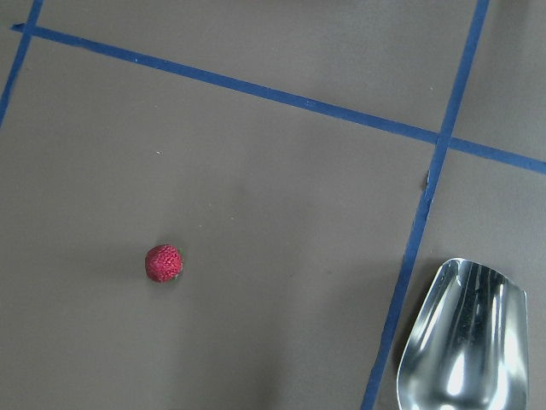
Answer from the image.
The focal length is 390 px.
> How far does the steel scoop located at <461, 341> sit from pixel <212, 325>? Roughly is fine. Don't use digits.
Two hundred seven millimetres.
> Give the depth of pixel <193, 301> relative to the camera. Roughly is fine. Don't use digits.
Three hundred fifty millimetres.
> I want to know how far the steel scoop located at <461, 341> is from the camera. Roughly is fine. Don't use digits.
Three hundred seventeen millimetres.
> What is the true 3D distance from pixel <193, 301> to pixel <332, 42>? Roughly is fine. Don't use digits.
Two hundred sixty-three millimetres.
> distance from camera to pixel <332, 42>? Roughly is fine. Don't use digits.
Three hundred fifty-five millimetres.
> What is the distance between the camera and pixel <456, 160>? Roughly is fine. Don't use digits.
Three hundred forty-one millimetres.
> Please verify whether the lens is less than 100 millimetres from pixel <212, 325>.
No.
> Please tell me the depth of pixel <514, 140> as seen from the camera. Roughly is fine. Don't use digits.
Three hundred thirty-eight millimetres.
